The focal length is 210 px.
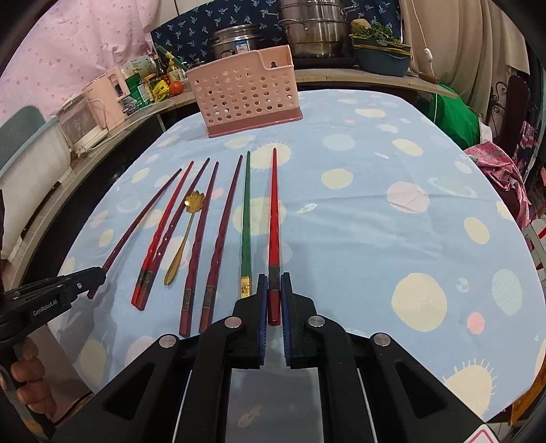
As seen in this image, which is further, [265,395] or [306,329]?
[265,395]

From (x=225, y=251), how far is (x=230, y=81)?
0.936ft

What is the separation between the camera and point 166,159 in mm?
352

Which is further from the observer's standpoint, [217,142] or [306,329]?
[217,142]

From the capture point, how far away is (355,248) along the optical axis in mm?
158

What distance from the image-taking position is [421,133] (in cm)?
26.3

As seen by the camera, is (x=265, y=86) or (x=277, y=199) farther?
(x=265, y=86)

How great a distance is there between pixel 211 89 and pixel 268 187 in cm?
23.0

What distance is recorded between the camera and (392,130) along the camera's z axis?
0.897ft

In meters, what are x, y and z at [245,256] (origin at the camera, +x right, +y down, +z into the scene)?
(-0.024, 0.022, 0.171)

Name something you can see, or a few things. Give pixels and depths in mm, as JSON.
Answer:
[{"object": "bright red chopstick", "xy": [273, 211], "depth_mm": 189}, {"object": "light blue tablecloth", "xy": [375, 238], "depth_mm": 160}]

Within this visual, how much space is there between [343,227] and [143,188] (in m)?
0.31

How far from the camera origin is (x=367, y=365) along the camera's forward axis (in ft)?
0.20

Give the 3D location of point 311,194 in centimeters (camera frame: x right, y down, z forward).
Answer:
(3.7, -3.5, 20.8)

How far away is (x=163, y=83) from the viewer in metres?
0.78

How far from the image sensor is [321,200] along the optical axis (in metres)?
0.20

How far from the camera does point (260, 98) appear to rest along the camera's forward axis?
311 millimetres

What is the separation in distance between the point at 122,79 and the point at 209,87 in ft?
1.99
